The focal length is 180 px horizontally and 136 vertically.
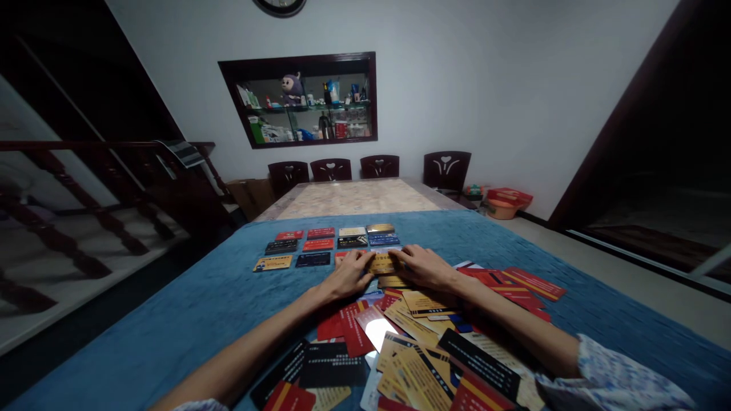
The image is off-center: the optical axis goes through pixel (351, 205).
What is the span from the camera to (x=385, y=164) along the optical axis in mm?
1880

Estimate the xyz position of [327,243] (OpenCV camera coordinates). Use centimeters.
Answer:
(-7.3, 15.0, 54.0)

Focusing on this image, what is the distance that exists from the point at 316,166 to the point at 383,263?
1.703 metres

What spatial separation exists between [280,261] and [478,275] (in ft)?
1.527

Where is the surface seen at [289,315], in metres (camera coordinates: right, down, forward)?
(-0.093, 0.214, 0.264)

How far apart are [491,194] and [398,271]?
2250 mm

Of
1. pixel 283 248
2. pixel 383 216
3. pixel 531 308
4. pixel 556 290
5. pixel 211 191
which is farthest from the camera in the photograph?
pixel 211 191

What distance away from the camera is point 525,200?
6.333 ft

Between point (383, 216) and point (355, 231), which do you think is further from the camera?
point (383, 216)

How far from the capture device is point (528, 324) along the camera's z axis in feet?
0.764

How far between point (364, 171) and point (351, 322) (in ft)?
5.808

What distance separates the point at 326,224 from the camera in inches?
26.54

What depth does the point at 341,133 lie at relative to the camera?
1.823m

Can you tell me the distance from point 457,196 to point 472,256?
1.659m

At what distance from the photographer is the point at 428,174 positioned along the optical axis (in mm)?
1859

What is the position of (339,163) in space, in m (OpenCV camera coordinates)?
(-0.135, -0.591, 1.879)

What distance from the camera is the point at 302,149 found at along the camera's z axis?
75.85 inches

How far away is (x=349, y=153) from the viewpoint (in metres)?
1.845

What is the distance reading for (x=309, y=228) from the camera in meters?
0.659

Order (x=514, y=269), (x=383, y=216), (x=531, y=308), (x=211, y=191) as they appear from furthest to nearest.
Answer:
(x=211, y=191) > (x=383, y=216) > (x=514, y=269) > (x=531, y=308)

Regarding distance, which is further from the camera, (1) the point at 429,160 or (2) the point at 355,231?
(1) the point at 429,160

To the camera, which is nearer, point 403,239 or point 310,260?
point 310,260

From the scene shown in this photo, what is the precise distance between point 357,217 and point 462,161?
1561 mm
